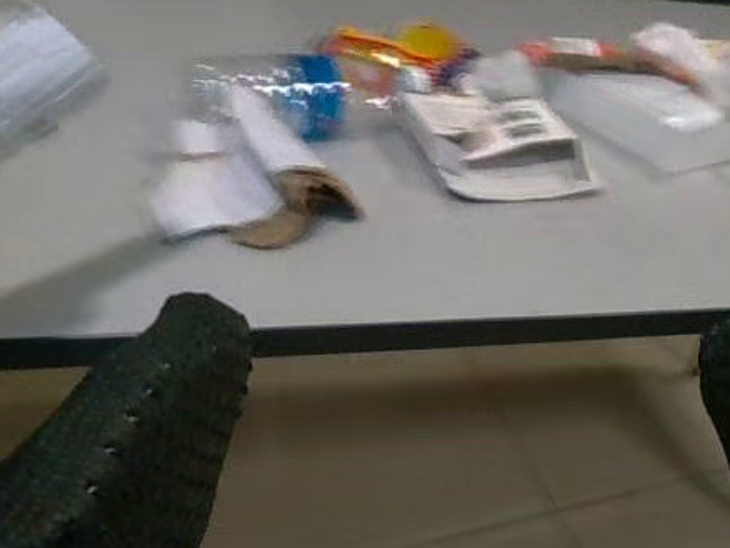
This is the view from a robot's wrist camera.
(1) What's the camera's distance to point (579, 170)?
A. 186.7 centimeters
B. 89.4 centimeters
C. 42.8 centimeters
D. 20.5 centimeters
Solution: C.
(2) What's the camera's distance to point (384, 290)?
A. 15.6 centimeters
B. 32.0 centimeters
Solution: B.
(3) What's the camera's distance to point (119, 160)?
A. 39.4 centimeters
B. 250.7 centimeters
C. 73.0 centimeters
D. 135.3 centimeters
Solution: A.
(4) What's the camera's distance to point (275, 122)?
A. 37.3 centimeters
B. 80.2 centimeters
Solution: A.
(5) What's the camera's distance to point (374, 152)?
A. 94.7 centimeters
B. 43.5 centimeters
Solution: B.
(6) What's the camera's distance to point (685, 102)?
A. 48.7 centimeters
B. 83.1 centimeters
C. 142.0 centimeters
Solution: A.
